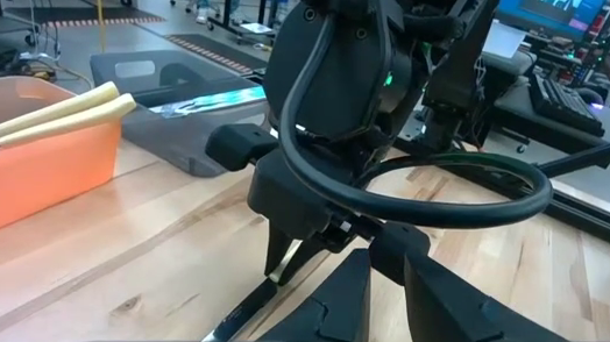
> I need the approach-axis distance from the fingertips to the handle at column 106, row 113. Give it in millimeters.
250mm
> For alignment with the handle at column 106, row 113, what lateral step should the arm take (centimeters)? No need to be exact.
24cm left
